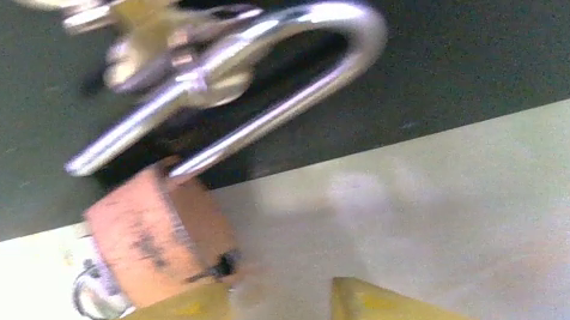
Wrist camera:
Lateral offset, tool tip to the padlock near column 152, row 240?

Left by 2.4 cm.

